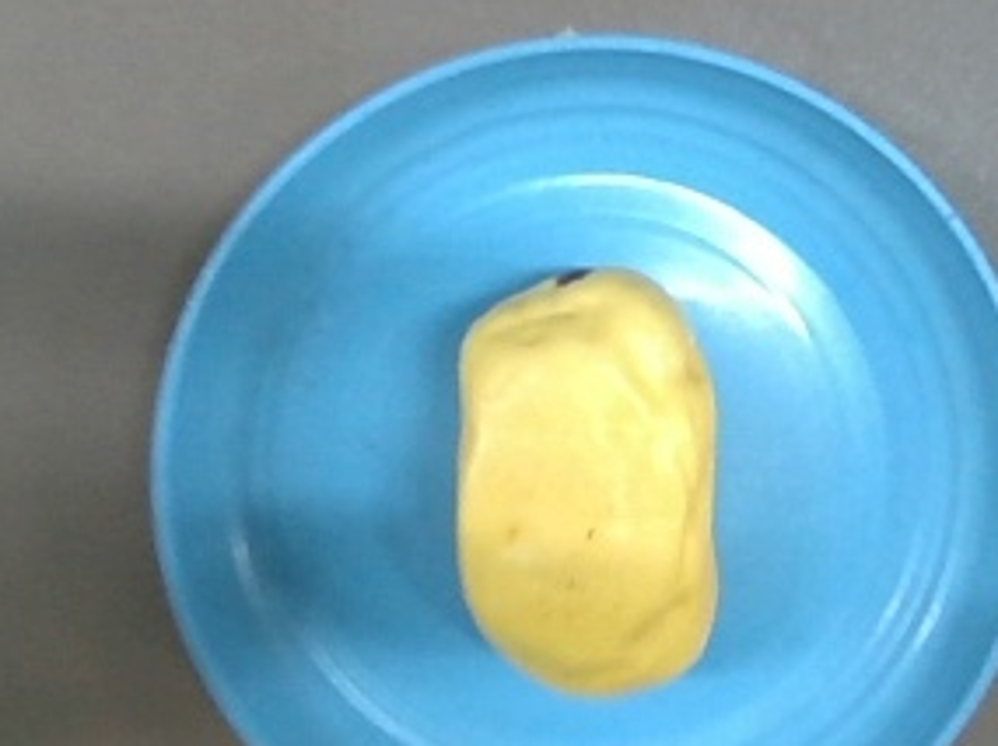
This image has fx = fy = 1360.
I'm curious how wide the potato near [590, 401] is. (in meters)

0.051 meters.

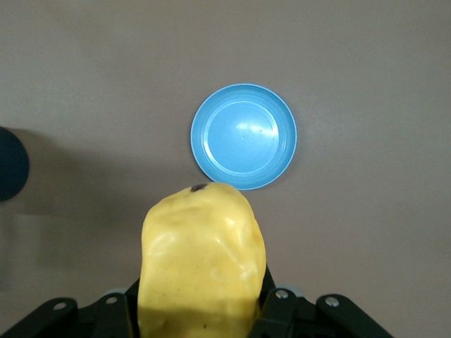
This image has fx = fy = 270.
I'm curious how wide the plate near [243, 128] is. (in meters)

0.196 meters.

